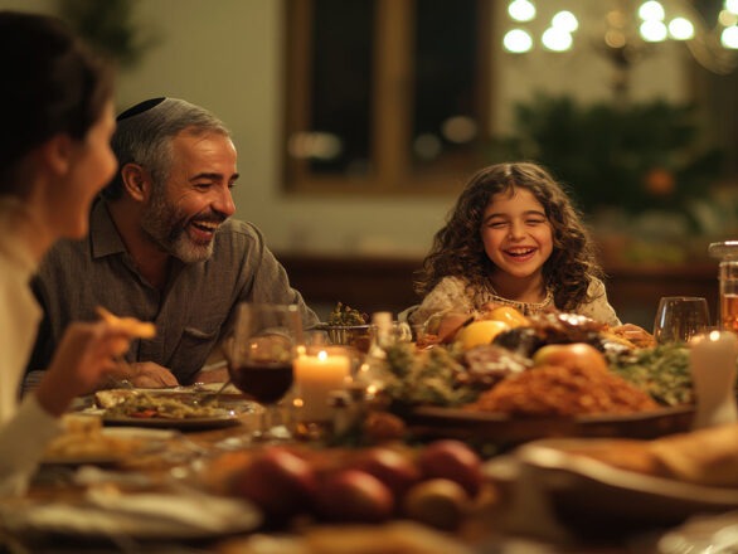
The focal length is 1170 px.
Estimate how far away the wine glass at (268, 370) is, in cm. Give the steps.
Opposite edges: (278, 304), (257, 437)
Real size: about 21.3 cm
Apparent size = sqrt((278 - 257)^2 + (437 - 304)^2) = 135 px
Distance = focal length * real size / apparent size = 1170 * 21.3 / 135 = 184.6 cm
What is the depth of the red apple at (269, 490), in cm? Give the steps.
Opposite edges: (249, 459), (309, 508)
Real size: about 8.5 cm
Apparent size = sqrt((309 - 249)^2 + (508 - 459)^2) = 77 px
Distance = focal length * real size / apparent size = 1170 * 8.5 / 77 = 129.2 cm
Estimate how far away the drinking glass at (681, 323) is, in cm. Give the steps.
Opposite edges: (654, 321), (709, 320)
Real size: about 11.1 cm
Apparent size = sqrt((709 - 654)^2 + (321 - 320)^2) = 55 px
Distance = focal length * real size / apparent size = 1170 * 11.1 / 55 = 236.1 cm
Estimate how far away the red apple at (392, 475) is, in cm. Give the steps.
Opposite edges: (361, 450), (410, 488)
Real size: about 7.0 cm
Apparent size = sqrt((410 - 361)^2 + (488 - 450)^2) = 62 px
Distance = focal length * real size / apparent size = 1170 * 7.0 / 62 = 132.1 cm
